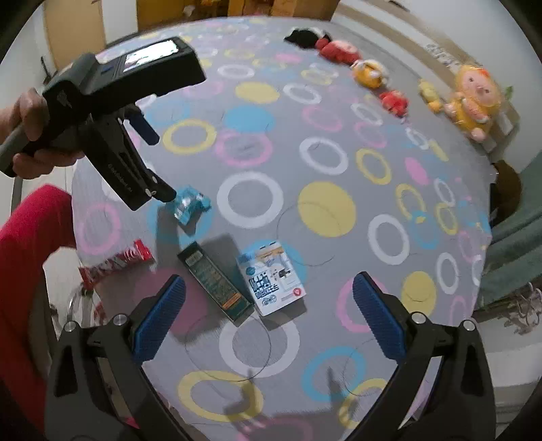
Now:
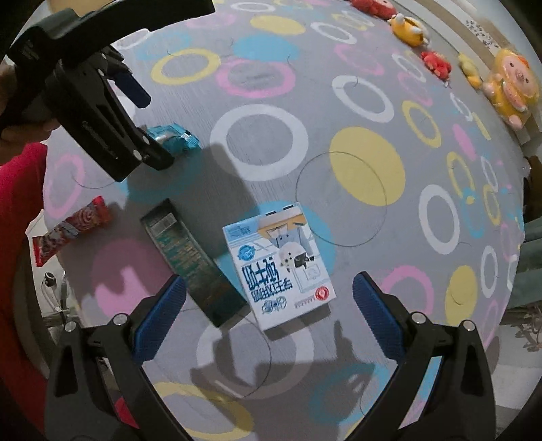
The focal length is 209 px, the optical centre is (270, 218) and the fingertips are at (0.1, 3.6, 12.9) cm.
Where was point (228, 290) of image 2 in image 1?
[238, 297]
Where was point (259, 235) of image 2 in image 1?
[257, 260]
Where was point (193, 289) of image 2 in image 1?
[216, 298]
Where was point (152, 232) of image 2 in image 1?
[187, 263]
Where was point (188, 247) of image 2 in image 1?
[212, 271]
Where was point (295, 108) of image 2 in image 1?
[273, 172]
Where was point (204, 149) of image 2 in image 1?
[213, 207]
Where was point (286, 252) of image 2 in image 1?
[273, 269]
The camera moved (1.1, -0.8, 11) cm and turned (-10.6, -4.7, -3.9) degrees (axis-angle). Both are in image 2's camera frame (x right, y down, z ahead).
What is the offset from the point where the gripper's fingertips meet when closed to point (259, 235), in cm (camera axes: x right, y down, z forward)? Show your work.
In image 1: (257, 260)
Lens distortion: too large to triangulate
Estimated depth ≈ 15.1 cm
Right of the camera = (x - centre x) * depth / focal length = (259 - 270) * 15.1 / 209 = -0.8 cm
Down from the camera = (y - centre y) * depth / focal length = (235 - 218) * 15.1 / 209 = 1.2 cm
From the fingertips = (right, down, depth) - fingertips = (-0.8, 1.2, 15.1) - (0.1, 3.6, 12.9) = (-0.9, -2.4, 2.2) cm
Between the fingers? no
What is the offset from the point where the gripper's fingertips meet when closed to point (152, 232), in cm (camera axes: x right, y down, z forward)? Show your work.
In image 1: (187, 263)
Lens distortion: too large to triangulate
Estimated depth ≈ 16.1 cm
Right of the camera ≈ -10.3 cm
Down from the camera ≈ 1.3 cm
From the fingertips = (right, down, depth) - fingertips = (-10.3, 1.3, 16.1) - (0.1, 3.6, 12.9) = (-10.4, -2.3, 3.2) cm
Between the fingers? no
